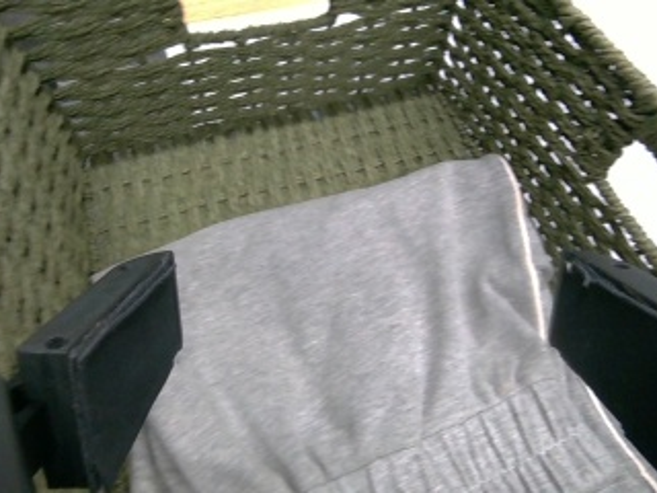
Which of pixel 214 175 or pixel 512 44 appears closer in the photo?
pixel 512 44

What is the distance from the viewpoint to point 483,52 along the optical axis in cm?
26.5

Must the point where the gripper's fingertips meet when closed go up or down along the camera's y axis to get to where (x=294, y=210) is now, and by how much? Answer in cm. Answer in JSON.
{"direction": "up", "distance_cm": 2.8}

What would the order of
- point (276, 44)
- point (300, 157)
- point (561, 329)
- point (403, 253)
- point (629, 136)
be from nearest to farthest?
1. point (561, 329)
2. point (629, 136)
3. point (403, 253)
4. point (276, 44)
5. point (300, 157)

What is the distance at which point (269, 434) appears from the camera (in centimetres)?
19.2

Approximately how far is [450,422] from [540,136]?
15.6 cm

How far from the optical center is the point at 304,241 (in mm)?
242

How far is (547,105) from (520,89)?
0.86 inches

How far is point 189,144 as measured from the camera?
11.35 inches

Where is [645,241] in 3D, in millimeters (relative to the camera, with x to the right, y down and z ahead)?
(141, -2, 199)

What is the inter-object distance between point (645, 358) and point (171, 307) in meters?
0.084

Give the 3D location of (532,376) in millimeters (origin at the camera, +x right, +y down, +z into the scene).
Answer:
(92, 59, 203)

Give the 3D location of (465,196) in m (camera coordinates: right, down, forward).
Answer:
(0.075, -0.028, 0.246)

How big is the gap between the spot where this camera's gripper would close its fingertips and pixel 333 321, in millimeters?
108

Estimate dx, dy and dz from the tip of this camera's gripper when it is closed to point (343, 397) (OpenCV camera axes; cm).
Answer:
(0.0, 6.0, 8.5)

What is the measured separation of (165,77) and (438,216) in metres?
0.174

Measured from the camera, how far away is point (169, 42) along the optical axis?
238 mm

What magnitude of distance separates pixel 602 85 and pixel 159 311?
206 mm

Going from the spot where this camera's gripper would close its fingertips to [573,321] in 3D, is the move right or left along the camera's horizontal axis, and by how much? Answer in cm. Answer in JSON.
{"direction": "right", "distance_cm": 4.0}

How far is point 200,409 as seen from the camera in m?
0.195

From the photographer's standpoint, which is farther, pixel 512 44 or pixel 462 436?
pixel 512 44

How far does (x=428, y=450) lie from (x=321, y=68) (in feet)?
0.750

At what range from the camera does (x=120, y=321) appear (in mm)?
70

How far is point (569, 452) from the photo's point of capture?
19.4 cm

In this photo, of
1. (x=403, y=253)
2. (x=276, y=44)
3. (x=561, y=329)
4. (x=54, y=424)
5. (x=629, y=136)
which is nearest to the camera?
(x=54, y=424)

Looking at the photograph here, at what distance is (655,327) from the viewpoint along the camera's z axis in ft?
0.228

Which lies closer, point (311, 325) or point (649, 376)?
point (649, 376)
